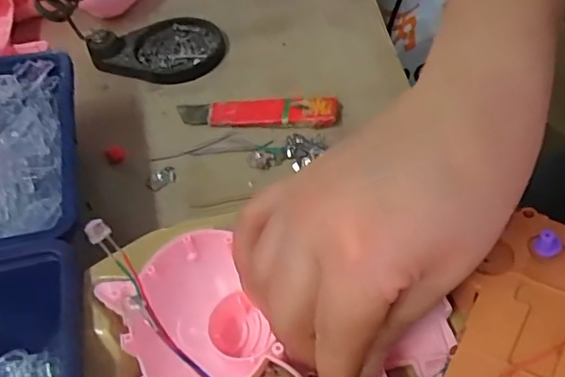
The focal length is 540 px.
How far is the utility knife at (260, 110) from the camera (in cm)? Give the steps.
Edges: (178, 112), (341, 112)
True size across the view ≈ 10.6 cm
Size in the image = 341 - 178 = 163 px
Distance = focal length · true size / size in the image = 540 · 10.6 / 163 = 35.1 cm
